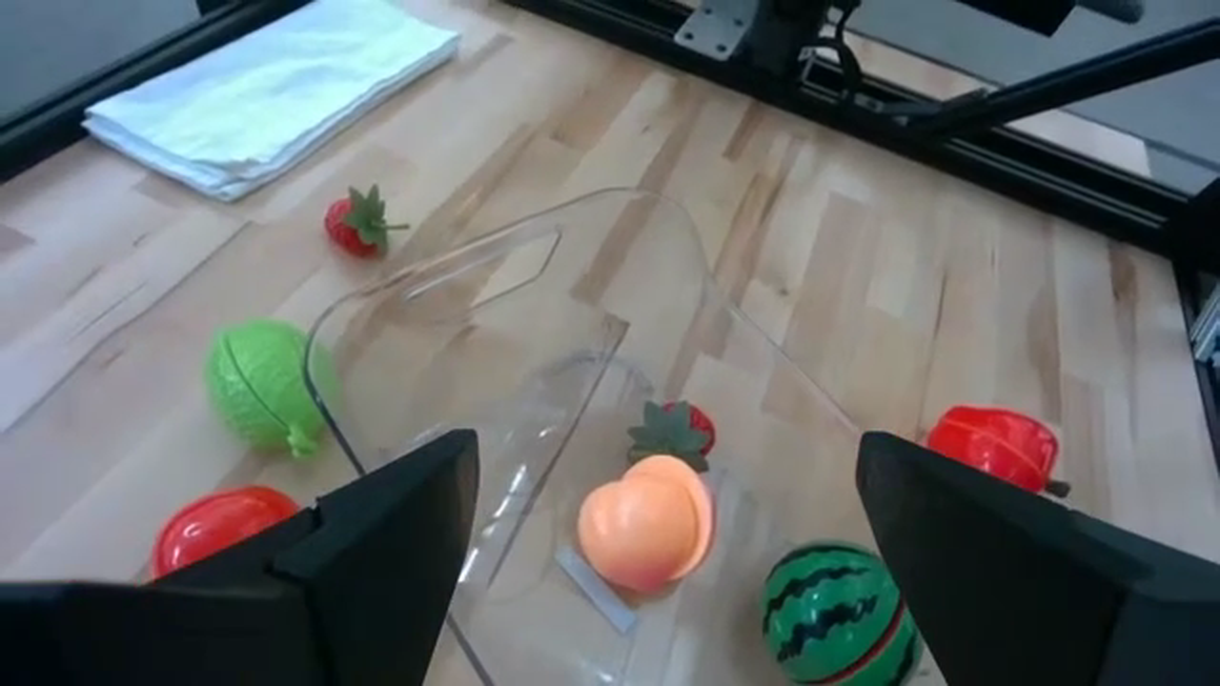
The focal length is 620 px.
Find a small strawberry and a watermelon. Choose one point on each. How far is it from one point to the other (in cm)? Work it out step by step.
Small strawberry: pixel (671, 427), depth: about 29.5 cm
Watermelon: pixel (837, 608), depth: about 23.1 cm
Gap across the image: about 8.3 cm
Depth gap = 29.5 - 23.1 = 6.4 cm
Distance = sqrt(gap across the image^2 + depth gap^2) = sqrt(8.3^2 + 6.4^2) = 10.5 cm
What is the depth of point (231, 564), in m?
0.06
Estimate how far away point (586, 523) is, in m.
0.27
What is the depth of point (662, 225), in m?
0.42
